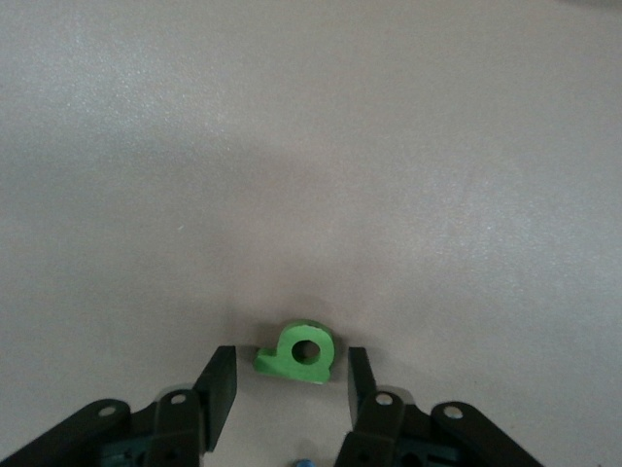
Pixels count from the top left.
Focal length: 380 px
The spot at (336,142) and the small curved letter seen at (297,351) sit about 3.5 inches from each other.
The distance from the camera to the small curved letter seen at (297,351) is 6.3 inches.
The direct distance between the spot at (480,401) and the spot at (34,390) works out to 7.7 inches.
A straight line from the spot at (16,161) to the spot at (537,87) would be 8.5 inches long.
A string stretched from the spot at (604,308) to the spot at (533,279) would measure 1.3 inches.
